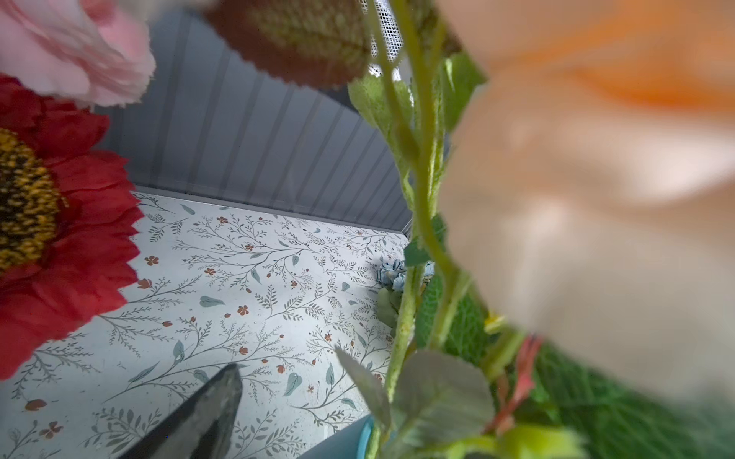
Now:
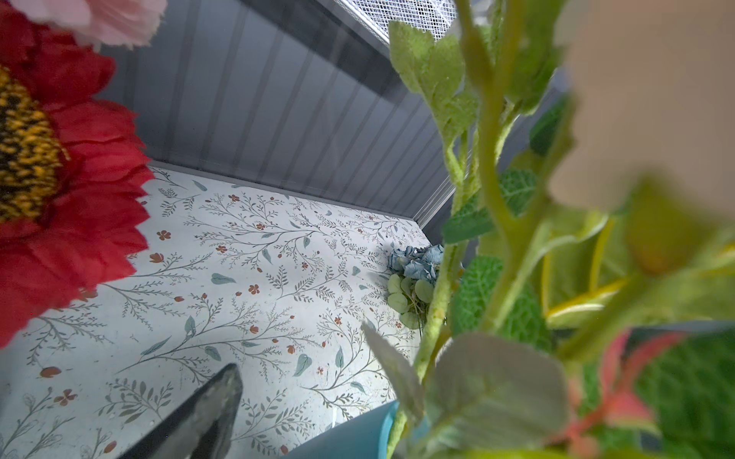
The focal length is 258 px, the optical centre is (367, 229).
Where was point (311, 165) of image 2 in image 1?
[298, 185]
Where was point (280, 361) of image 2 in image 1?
[270, 381]
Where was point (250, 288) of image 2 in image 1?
[239, 309]
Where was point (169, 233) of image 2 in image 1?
[156, 258]
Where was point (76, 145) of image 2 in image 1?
[74, 193]
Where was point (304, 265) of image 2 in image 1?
[294, 283]
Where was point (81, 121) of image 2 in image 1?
[79, 172]
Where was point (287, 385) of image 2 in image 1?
[277, 405]
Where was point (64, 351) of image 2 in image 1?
[50, 383]
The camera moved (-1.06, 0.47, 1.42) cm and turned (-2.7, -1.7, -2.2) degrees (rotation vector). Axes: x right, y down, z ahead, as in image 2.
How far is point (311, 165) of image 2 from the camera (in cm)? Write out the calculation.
Match in image 1: (298, 185)
Lens distortion: small
Corrected for the turn = (298, 185) rotated by (2.7, 1.7, 2.2) degrees = (308, 170)
Parallax in y = 170 - 165 = 5 px, too small to triangulate
Estimated depth ≈ 62.5 cm
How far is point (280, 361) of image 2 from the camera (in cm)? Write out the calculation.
Match in image 1: (270, 381)
Lens distortion: small, but non-square pixels can throw off triangulation
Estimated depth ≈ 33.9 cm
